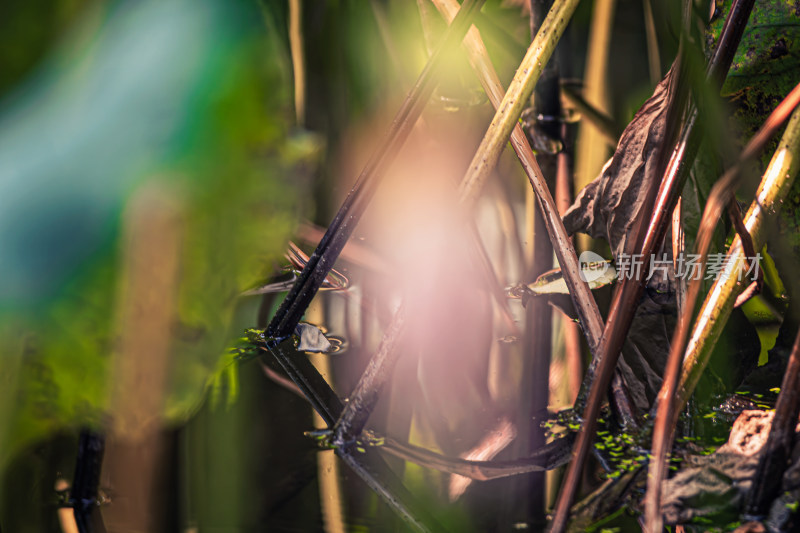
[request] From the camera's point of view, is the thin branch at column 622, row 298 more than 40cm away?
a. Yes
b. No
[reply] a. Yes
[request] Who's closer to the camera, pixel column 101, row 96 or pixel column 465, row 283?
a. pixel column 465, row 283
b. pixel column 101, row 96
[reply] b. pixel column 101, row 96
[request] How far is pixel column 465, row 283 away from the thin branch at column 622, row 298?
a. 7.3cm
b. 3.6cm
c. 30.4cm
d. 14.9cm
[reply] c. 30.4cm
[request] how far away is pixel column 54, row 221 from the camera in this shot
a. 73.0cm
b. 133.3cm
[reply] a. 73.0cm
